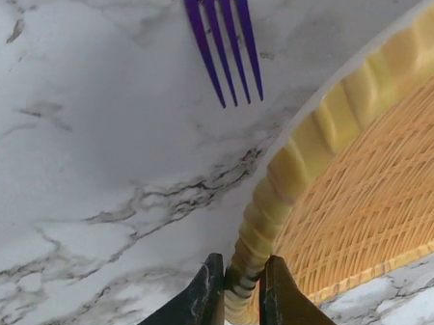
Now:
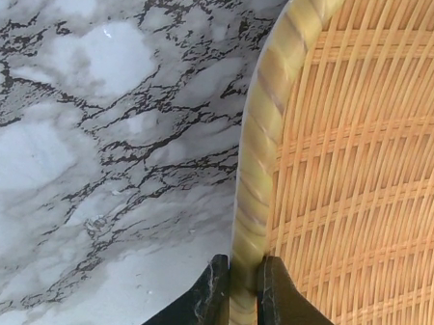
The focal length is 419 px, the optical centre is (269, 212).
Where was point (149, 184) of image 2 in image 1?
out of view
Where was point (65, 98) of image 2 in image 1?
out of view
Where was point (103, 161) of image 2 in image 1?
out of view
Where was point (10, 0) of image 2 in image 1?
out of view
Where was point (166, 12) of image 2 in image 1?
out of view
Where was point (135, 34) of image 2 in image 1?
out of view
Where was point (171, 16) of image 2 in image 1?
out of view
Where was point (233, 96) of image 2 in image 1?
out of view
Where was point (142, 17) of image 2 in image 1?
out of view
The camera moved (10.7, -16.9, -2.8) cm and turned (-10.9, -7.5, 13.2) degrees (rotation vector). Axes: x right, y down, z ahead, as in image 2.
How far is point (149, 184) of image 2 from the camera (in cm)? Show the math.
In image 1: out of view, so can't triangulate
Depth by eye ≈ 15.6 cm
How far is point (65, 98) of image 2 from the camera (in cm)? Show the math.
In image 1: out of view, so can't triangulate
Depth by eye ≈ 12.9 cm
